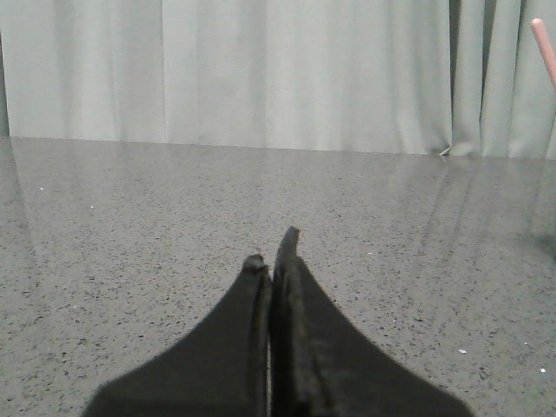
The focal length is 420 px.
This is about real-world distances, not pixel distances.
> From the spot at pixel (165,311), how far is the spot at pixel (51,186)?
338mm
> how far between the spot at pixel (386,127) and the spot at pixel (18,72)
665mm
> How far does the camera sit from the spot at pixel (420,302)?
314mm
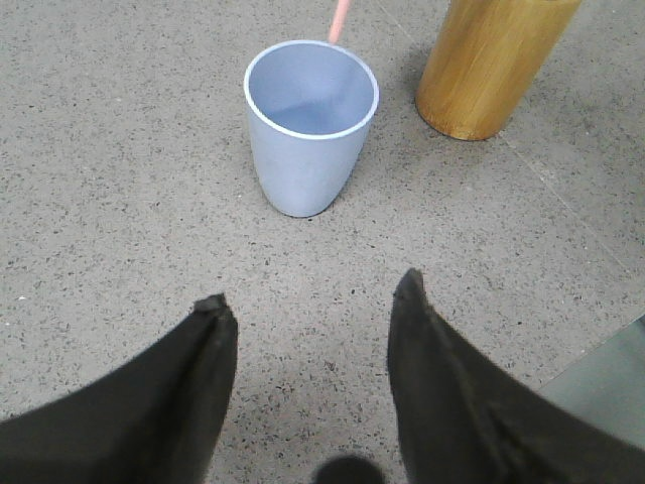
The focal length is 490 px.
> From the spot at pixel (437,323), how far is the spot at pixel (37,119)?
385mm
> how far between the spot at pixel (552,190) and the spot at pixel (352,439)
254mm
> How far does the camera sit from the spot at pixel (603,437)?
68mm
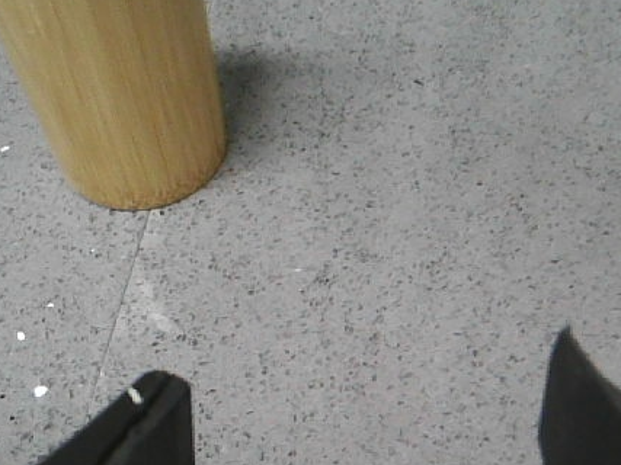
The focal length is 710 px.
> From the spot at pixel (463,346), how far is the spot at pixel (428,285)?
32mm
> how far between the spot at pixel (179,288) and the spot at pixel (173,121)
72mm
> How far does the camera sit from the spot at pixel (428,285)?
311mm
